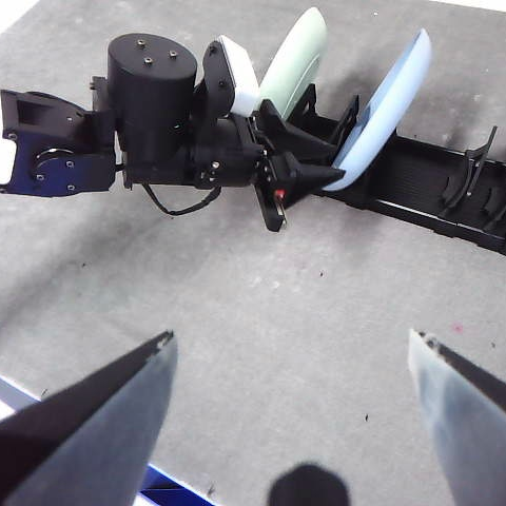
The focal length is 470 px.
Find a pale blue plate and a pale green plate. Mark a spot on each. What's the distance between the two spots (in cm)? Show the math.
Pale blue plate: pixel (384, 105), depth ~ 44.2 cm
Pale green plate: pixel (296, 58), depth ~ 46.5 cm
Difference in the image plane ~ 9.7 cm
Depth difference = 46.5 - 44.2 = 2.3 cm
Straight-line distance = sqrt(difference in the image plane**2 + depth difference**2) = sqrt(9.7**2 + 2.3**2) = 10.0 cm
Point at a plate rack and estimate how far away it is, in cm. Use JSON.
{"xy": [452, 190], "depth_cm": 56.4}
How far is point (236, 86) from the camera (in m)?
0.348
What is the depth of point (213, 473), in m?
0.456
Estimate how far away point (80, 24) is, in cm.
85.8
